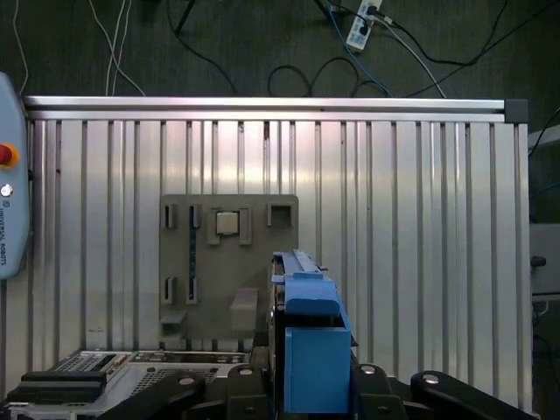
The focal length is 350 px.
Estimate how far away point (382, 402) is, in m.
0.092
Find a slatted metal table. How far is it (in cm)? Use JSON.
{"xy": [421, 219], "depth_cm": 54.4}
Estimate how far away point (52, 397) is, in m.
0.369
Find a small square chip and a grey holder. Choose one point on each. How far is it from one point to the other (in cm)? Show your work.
Small square chip: at (227, 222), depth ≈ 51.7 cm
Grey holder: at (200, 290), depth ≈ 52.2 cm
Difference in the image plane ≈ 11.0 cm
Depth difference = 52.2 - 51.7 = 0.5 cm
Total distance = √(difference in the image plane² + depth difference²) = √(11.0² + 0.5²) = 11.0 cm
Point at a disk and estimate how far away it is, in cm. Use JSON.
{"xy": [311, 349], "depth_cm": 11.0}
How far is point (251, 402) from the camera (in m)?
0.093
